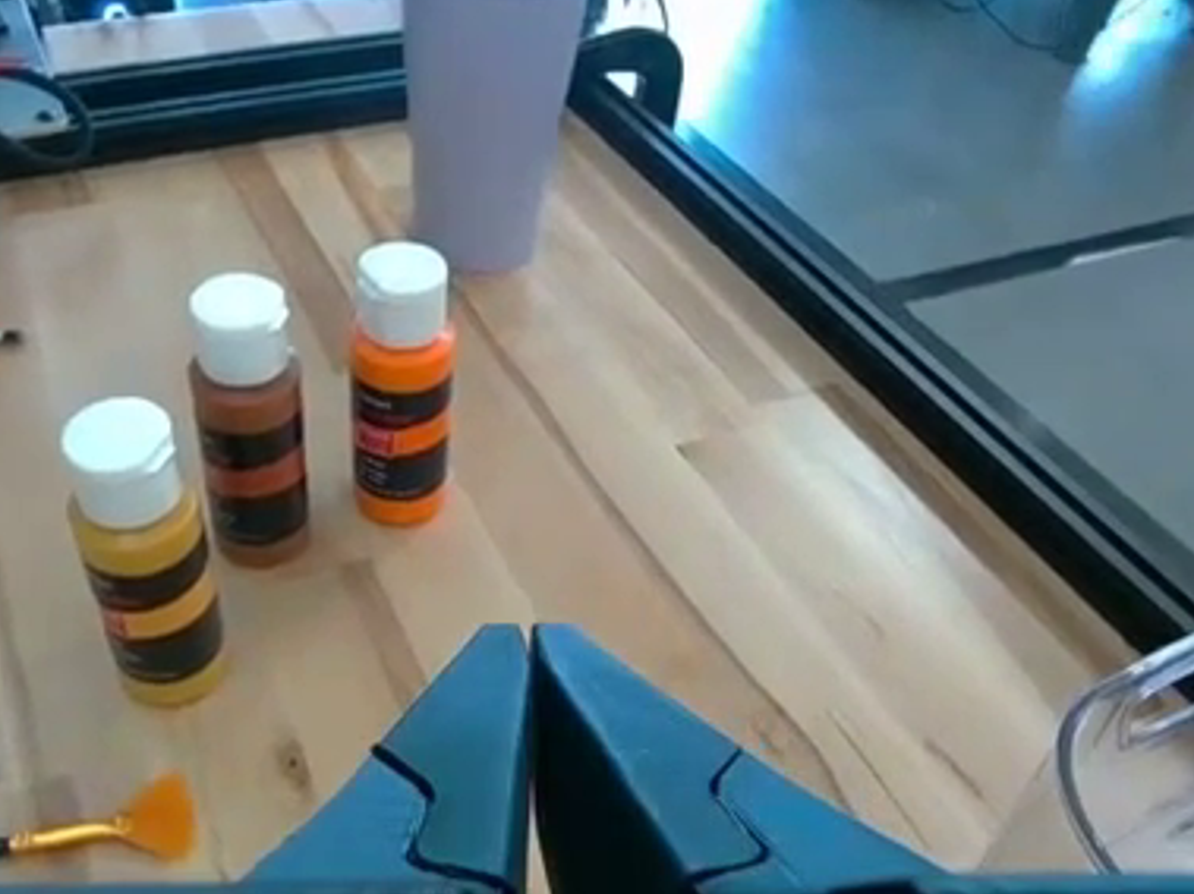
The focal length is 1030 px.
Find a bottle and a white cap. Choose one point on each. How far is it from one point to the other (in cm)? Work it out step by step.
Bottle: pixel (137, 524), depth ≈ 25.5 cm
White cap: pixel (237, 300), depth ≈ 29.0 cm
Difference in the image plane ≈ 6.5 cm
Depth difference = 29.0 − 25.5 = 3.5 cm
Distance = √(difference in the image plane² + depth difference²) = √(6.5² + 3.5²) = 7.4 cm
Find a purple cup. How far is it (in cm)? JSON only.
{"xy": [489, 33], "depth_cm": 39.6}
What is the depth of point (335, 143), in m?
0.560
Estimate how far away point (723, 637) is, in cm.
34.0
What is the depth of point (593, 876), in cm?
8.5
